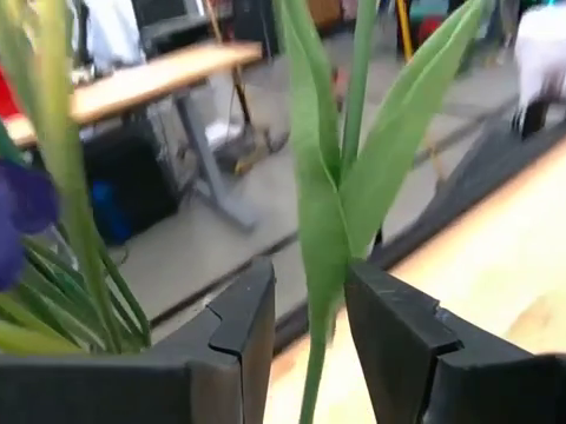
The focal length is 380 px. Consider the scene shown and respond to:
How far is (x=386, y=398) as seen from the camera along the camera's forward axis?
0.08 m

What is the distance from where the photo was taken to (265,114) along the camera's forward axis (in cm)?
325.8

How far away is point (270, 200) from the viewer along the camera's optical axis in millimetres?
2315

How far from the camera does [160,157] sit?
7.390 feet

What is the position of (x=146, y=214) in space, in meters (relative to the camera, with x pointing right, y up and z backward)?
(-0.812, -0.018, -2.260)

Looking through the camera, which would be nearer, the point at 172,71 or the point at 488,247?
the point at 488,247

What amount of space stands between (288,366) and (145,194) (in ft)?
6.80

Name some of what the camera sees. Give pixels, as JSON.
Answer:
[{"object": "leaf", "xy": [337, 252]}]

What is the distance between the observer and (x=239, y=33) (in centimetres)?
265.6

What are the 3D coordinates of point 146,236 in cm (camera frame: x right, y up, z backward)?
(-83.2, -14.8, -231.3)

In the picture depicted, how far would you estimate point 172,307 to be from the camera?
1.73m

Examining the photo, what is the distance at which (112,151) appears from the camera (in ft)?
6.62

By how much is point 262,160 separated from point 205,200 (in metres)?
0.56

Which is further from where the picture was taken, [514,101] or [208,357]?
[514,101]

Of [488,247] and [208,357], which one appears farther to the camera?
[488,247]

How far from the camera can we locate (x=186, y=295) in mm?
1782

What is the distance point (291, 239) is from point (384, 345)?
187.6cm

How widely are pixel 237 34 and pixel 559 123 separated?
248.2cm
